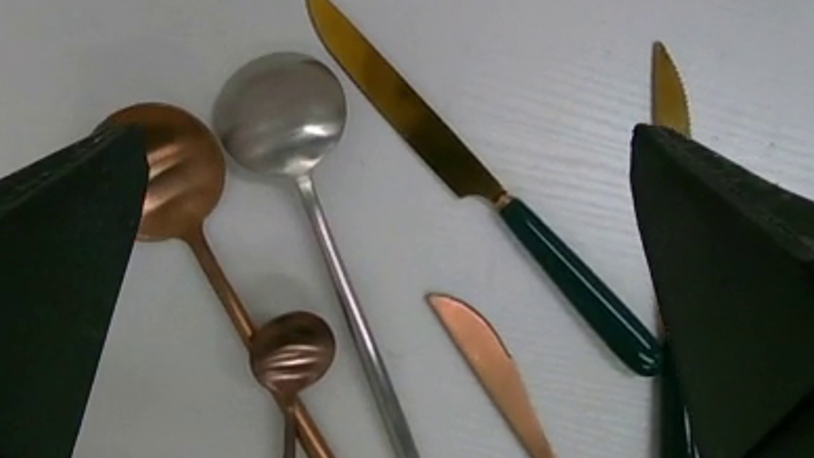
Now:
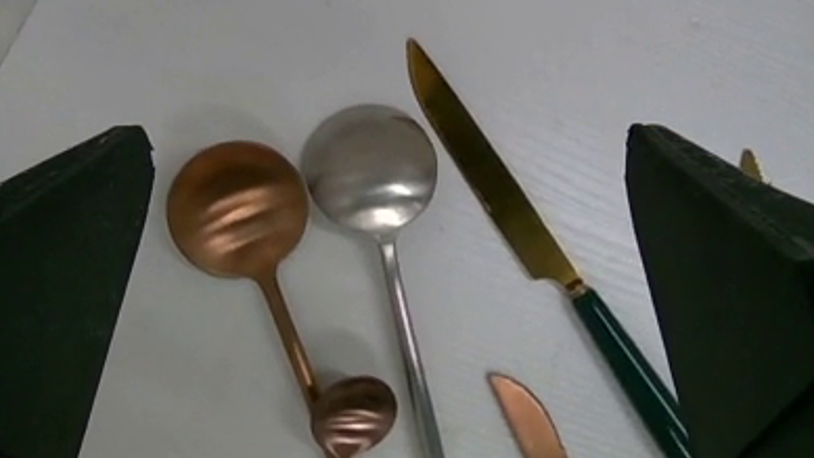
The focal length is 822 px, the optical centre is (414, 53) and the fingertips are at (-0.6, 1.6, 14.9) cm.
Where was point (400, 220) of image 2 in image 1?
[316, 159]
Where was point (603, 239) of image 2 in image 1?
[524, 150]
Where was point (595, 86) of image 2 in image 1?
[498, 4]
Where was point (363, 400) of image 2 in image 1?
[298, 335]
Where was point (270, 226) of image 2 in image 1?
[187, 182]
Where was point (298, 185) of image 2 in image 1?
[210, 139]
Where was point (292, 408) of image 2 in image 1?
[232, 355]
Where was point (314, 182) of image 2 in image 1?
[227, 136]
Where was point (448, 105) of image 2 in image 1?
[354, 43]
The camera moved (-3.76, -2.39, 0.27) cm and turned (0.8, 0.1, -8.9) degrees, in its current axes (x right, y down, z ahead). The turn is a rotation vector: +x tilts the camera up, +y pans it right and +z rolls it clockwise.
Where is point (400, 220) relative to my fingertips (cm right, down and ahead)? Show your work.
Match in image 1: (316, 159)
Lens distortion: small
With the camera's turn undone = (316, 159) rotated by (-0.8, -0.1, 8.9) degrees = (298, 154)
Disparity in x = 298 - 400 = -102 px
Pixels from centre = 298 - 414 = -116 px
Depth = (focal length × move right - pixels from centre × move ahead) / disparity = (822 × (-3.76) - (-116) × 0.27) / (-102) = (-3090.72 - (-31.32)) / (-102) = -3059.4 / (-102) = 30.0 cm
Right of the camera = (x - centre x) × depth / focal length = (400 - 414) × 30.0 / 822 = -0.5 cm
Down from the camera = (y - centre y) × depth / focal length = (220 - 53) × 30.0 / 822 = 6.1 cm
Offset = (right, down, depth) - fingertips = (-0.5, 6.1, 30.0) - (-0.6, 1.6, 14.9) = (0.1, 4.5, 15.1) cm
Between the fingers? no
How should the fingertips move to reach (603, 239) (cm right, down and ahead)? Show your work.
Match in image 1: (524, 150)
Lens distortion: small
With the camera's turn undone = (524, 150) rotated by (-0.8, -0.1, 8.9) degrees = (506, 177)
Disparity in x = 506 - 603 = -97 px
Pixels from centre = 506 - 414 = 92 px
Depth = (focal length × move right - pixels from centre × move ahead) / disparity = (822 × (-3.76) - 92 × 0.27) / (-97) = (-3090.72 - 24.84) / (-97) = -3115.56 / (-97) = 32.1 cm
Right of the camera = (x - centre x) × depth / focal length = (603 - 414) × 32.1 / 822 = 7.4 cm
Down from the camera = (y - centre y) × depth / focal length = (239 - 53) × 32.1 / 822 = 7.3 cm
Offset = (right, down, depth) - fingertips = (7.4, 7.3, 32.1) - (-0.6, 1.6, 14.9) = (8.0, 5.7, 17.2) cm
Between the fingers? no
